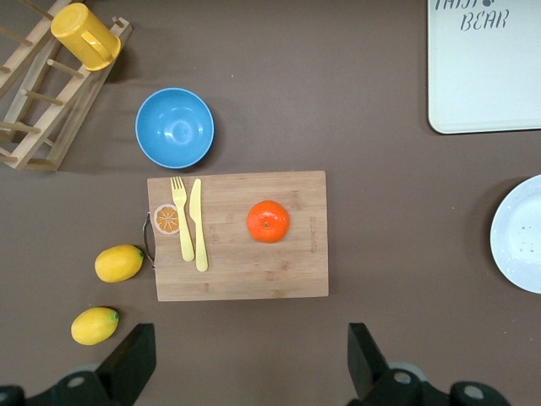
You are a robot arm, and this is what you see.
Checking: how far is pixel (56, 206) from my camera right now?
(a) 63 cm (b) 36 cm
(a) 63 cm
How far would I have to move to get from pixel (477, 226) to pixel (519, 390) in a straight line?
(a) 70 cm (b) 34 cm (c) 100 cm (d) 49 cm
(b) 34 cm
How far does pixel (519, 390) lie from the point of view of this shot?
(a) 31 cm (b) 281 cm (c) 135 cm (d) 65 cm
(d) 65 cm
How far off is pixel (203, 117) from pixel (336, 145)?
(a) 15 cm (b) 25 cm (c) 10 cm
(b) 25 cm
